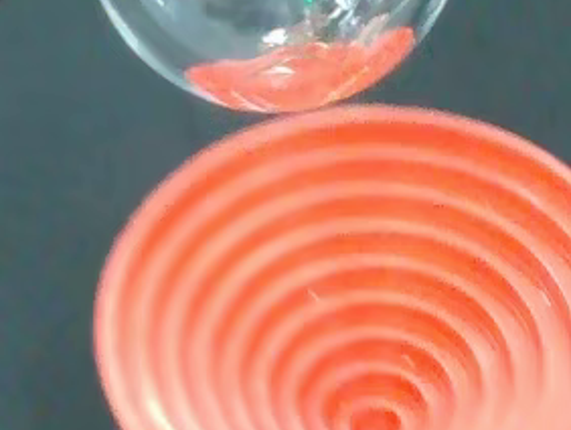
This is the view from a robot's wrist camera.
- Depth to pixel [94, 37], please. Answer in inches.
- In this image, the depth of pixel [94, 37] is roughly 13.2 in.
- is the camera less than 20 in away from pixel [3, 299]
Yes or no?
- yes
- Camera distance of pixel [49, 230], in inches?
- The camera is separated from pixel [49, 230] by 11.7 in.
